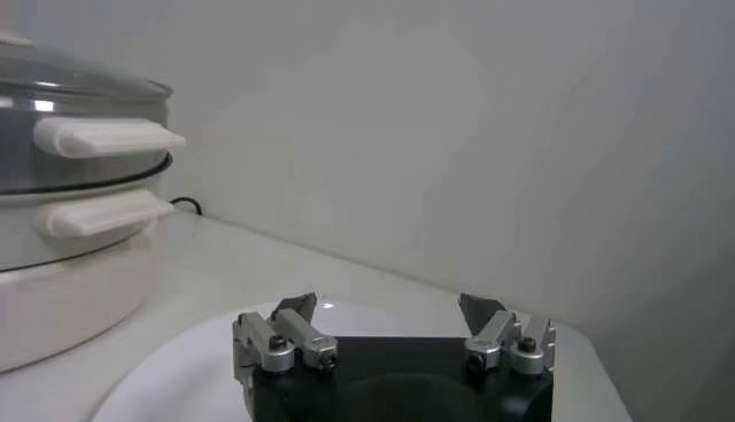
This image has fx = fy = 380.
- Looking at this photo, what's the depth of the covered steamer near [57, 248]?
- 279 mm
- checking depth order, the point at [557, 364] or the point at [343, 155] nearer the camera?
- The point at [557, 364]
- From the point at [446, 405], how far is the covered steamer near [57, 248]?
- 305 mm
